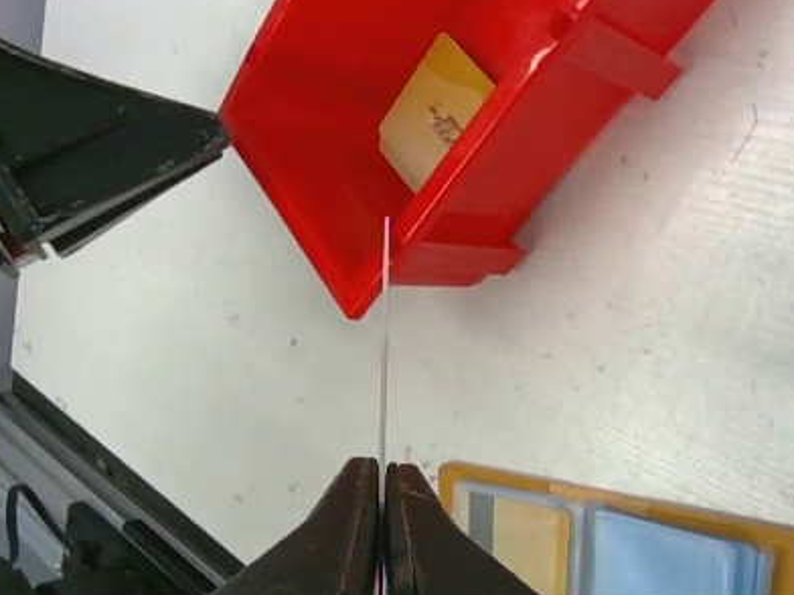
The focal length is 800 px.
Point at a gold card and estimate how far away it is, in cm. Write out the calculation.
Position in the image: (438, 104)
Endpoints: (393, 165), (469, 58)
Apparent size = sqrt((469 - 393)^2 + (165 - 58)^2) = 131 px
Physical size ≈ 6.0 cm
Depth = focal length * physical size / apparent size = 800 * 6.0 / 131 = 36.6 cm
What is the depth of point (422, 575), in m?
0.087
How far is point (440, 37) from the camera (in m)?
0.342
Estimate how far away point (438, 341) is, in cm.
36.7
